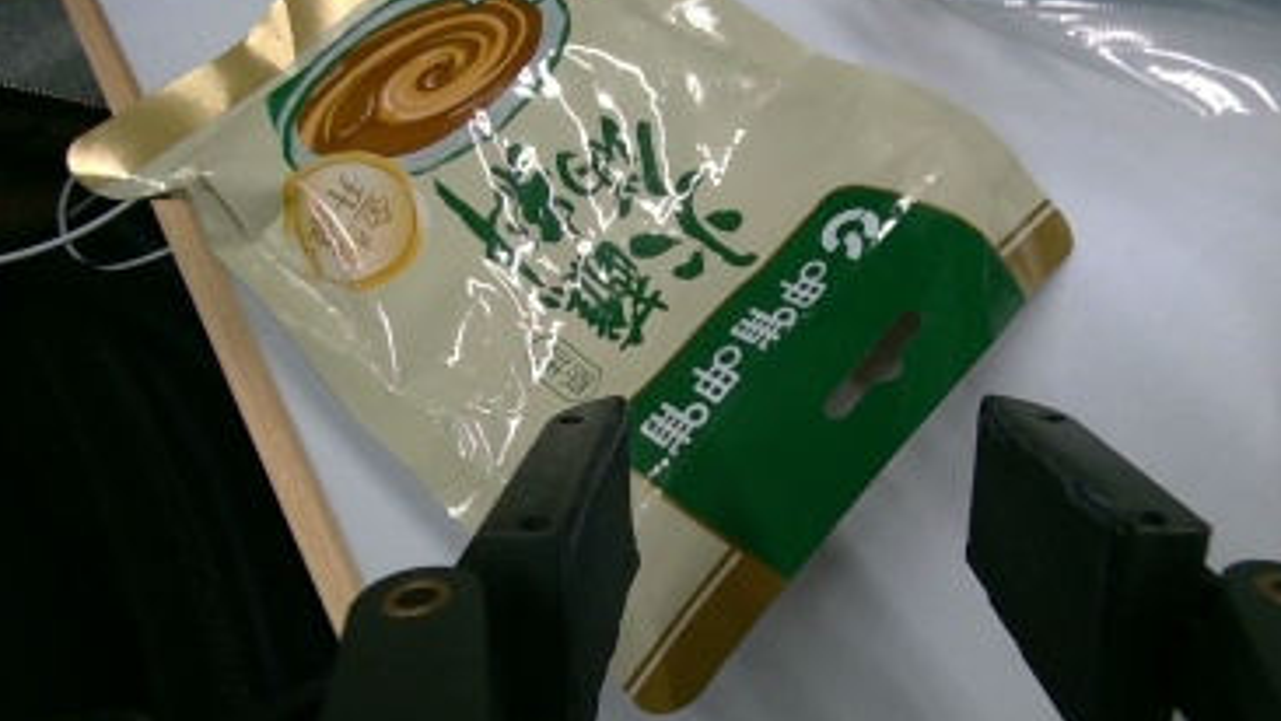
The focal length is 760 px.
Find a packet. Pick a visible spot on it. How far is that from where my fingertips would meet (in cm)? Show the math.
Where the fingertips would meet: pixel (797, 440), depth ~ 11.2 cm
Packet: pixel (554, 194), depth ~ 16.1 cm
Forward = object depth - fingertip depth = 16.1 - 11.2 = 4.9 cm
Right of the fingertips ~ -4.8 cm
Down from the fingertips ~ -4.9 cm
Straight-line distance = sqrt(forward**2 + right**2 + down**2) = sqrt(4.9**2 + (-4.8)**2 + (-4.9)**2) = 8.4 cm
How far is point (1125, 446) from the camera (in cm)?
13.8
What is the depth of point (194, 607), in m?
0.182
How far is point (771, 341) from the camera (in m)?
0.140
